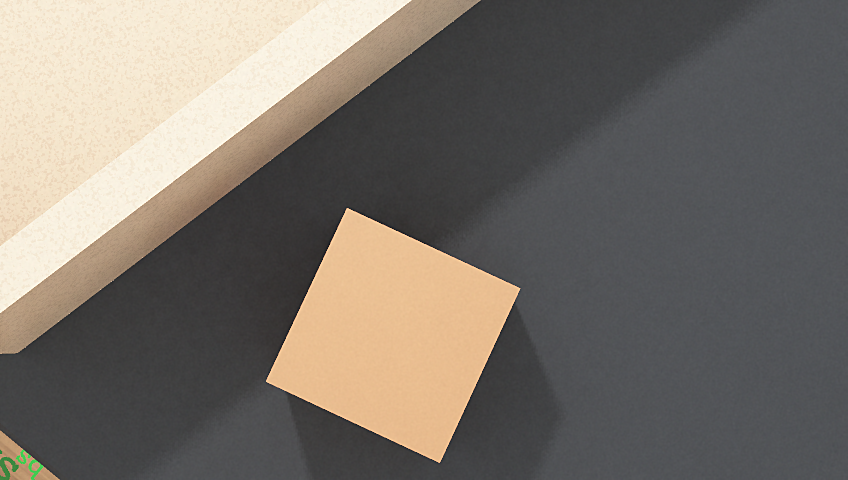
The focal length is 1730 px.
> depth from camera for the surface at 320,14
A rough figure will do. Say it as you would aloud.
seventeen inches
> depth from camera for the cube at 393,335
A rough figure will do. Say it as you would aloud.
seventeen inches
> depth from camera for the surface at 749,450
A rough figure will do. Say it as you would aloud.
nineteen inches
